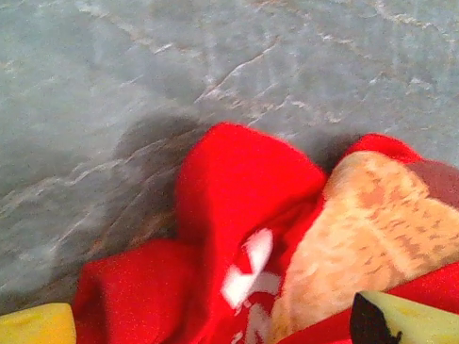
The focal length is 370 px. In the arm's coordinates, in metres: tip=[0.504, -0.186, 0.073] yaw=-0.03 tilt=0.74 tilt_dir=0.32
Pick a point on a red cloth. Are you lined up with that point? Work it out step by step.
Red cloth: at (161, 328)
Spot straight below the gripper: (141, 264)
Error right in the image ≈ 0.002 m
Error up in the image ≈ -0.020 m
Image right, in the arm's axes = (cos(yaw), sin(yaw)) = (cos(-0.03), sin(-0.03)) = (1.000, -0.030)
Image up, in the arm's axes = (-sin(yaw), cos(yaw)) = (0.030, 1.000)
Move = error right * image right + error up * image up = 0.002 * (1.000, -0.030) + (-0.020) * (0.030, 1.000) = (0.001, -0.020) m
Goal = tip + move = (0.504, -0.186) + (0.001, -0.020) = (0.505, -0.206) m
Length of the move = sqrt(0.001^2 + (-0.020)^2) = 0.02002 m
Lined up (within 0.02 m)? 0.02002 >= 0.02, so no
